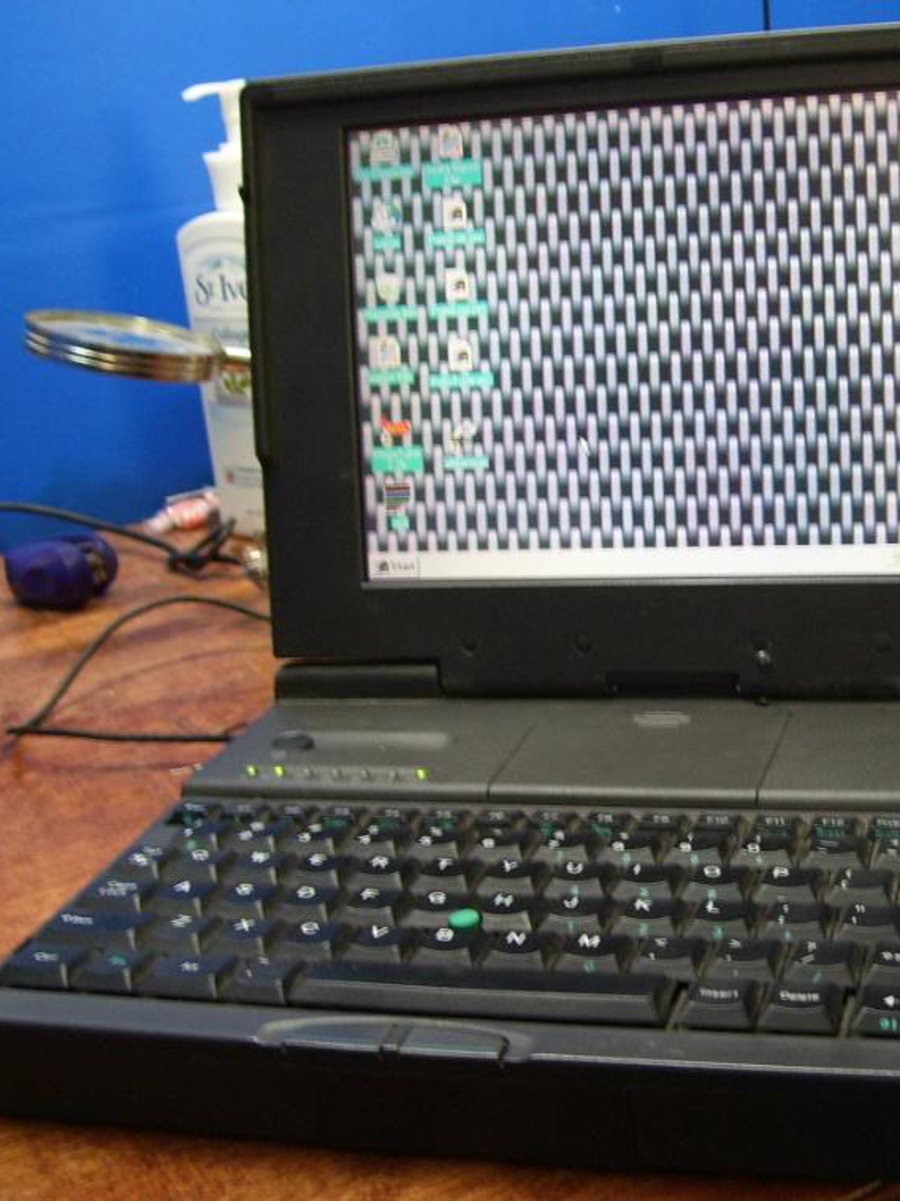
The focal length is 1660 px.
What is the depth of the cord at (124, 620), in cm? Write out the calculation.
Endpoints: (6, 730), (236, 730)
Actual span ~ 10.0 cm
Span in the image = 236 - 6 = 230 px
Distance from the camera = focal length * actual span / span in the image = 1660 * 10.0 / 230 = 72.2 cm
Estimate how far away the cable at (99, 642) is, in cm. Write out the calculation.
Endpoints: (6, 726), (235, 733)
Actual span ~ 9.9 cm
Span in the image = sqrt((235 - 6)**2 + (733 - 726)**2) = 229 px
Distance from the camera = focal length * actual span / span in the image = 1660 * 9.9 / 229 = 71.8 cm
